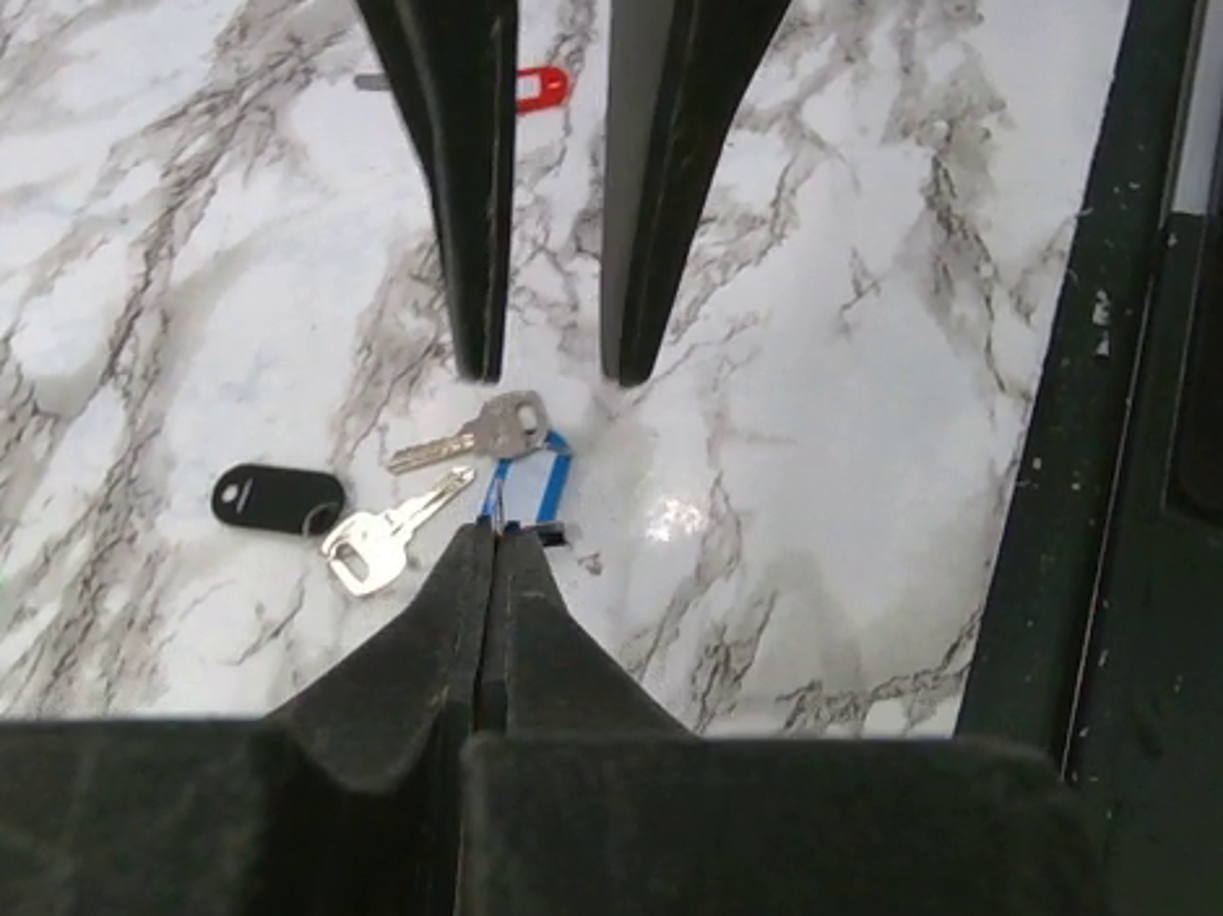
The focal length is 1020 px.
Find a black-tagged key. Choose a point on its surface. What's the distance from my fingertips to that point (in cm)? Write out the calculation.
Where the fingertips would meet: at (499, 557), depth ~ 14.9 cm
Black-tagged key: at (256, 495), depth ~ 33.0 cm
Forward = object depth - fingertip depth = 33.0 - 14.9 = 18.1 cm
Right of the fingertips ~ -8.7 cm
Down from the fingertips ~ 0.3 cm
Total distance = sqrt(forward**2 + right**2 + down**2) = sqrt(18.1**2 + (-8.7)**2 + 0.3**2) = 20.1 cm
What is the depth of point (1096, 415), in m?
0.308
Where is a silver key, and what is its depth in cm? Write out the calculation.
Position in the image: (365, 547)
Edge pixels: (340, 579), (451, 468)
Size in the image = sqrt((451 - 340)**2 + (579 - 468)**2) = 157 px
True size ~ 4.9 cm
Distance = focal length * true size / size in the image = 1020 * 4.9 / 157 = 31.8 cm
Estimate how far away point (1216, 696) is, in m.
0.262
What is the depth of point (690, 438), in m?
0.320
